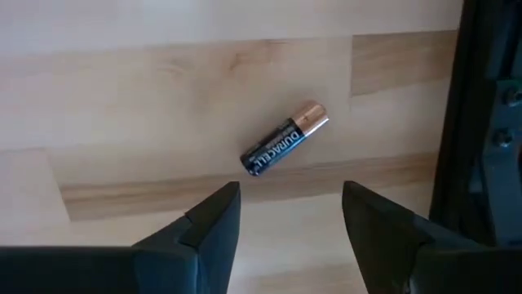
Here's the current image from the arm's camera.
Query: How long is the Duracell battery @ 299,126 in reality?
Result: about 52 mm
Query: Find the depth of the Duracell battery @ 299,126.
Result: about 136 mm
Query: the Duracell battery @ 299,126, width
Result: about 14 mm
